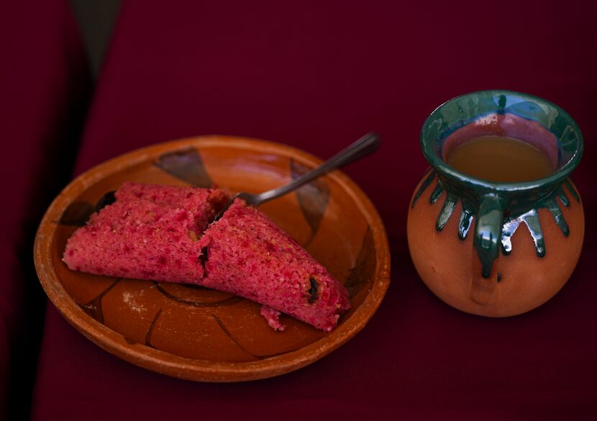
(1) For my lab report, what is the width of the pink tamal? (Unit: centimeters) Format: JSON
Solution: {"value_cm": 5}
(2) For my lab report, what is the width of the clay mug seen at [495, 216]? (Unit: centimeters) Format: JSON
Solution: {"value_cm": 9}
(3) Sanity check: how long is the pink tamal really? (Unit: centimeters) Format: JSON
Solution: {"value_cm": 15}
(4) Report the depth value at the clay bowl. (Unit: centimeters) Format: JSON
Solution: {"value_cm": 58}
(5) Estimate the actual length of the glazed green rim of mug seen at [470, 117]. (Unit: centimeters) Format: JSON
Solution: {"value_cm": 8}
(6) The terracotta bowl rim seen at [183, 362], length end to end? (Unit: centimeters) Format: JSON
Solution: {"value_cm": 19}
